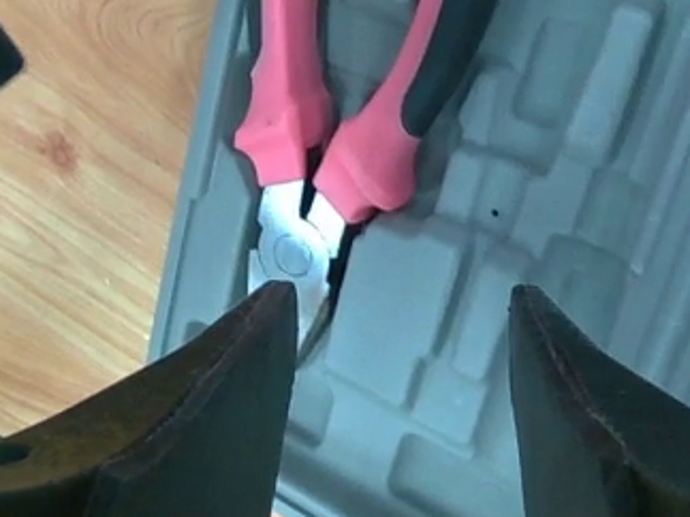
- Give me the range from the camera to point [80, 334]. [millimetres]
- 290 millimetres
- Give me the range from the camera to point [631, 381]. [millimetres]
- 97 millimetres
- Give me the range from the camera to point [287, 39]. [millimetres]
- 191 millimetres
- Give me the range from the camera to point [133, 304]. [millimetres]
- 274 millimetres
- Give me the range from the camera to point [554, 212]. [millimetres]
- 180 millimetres
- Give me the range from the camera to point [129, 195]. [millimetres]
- 265 millimetres
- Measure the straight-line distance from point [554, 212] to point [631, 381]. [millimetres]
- 88 millimetres
